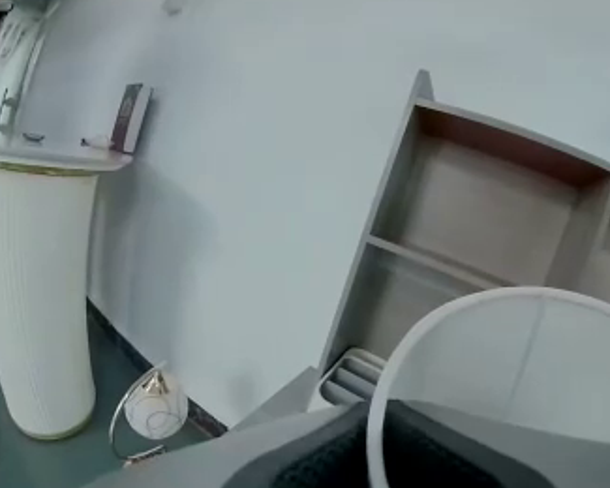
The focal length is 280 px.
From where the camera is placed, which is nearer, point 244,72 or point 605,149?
point 605,149

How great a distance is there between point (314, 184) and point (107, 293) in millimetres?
1029

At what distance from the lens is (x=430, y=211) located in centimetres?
48.8

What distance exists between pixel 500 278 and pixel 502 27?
1.667ft

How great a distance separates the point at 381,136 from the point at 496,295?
19.48 inches

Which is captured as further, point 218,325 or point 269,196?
point 218,325

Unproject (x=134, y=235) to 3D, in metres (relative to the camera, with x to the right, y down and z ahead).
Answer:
(-0.605, -0.036, 0.973)

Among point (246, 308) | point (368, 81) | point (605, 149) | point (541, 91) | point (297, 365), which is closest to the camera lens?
point (605, 149)

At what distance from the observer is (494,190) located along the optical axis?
428 mm

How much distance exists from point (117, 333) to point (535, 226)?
4.642ft

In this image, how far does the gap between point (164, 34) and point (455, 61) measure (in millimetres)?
1041

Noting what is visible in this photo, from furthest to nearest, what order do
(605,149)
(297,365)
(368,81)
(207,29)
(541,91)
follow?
(207,29), (297,365), (368,81), (541,91), (605,149)

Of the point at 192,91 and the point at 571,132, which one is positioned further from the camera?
the point at 192,91

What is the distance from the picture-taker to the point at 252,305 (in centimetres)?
70.2

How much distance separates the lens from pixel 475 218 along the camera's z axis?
44.6 cm

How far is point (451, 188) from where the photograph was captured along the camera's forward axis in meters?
0.468

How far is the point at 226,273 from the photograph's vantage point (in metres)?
0.743

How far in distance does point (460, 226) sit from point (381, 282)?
186mm

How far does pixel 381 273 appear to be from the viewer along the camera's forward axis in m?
0.533

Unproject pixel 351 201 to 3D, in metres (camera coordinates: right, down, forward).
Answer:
(0.093, -0.087, 0.567)

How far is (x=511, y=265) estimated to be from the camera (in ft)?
1.351

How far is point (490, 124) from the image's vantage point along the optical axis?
0.320 meters

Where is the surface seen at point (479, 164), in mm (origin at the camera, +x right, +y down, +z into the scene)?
(307, -152, 441)
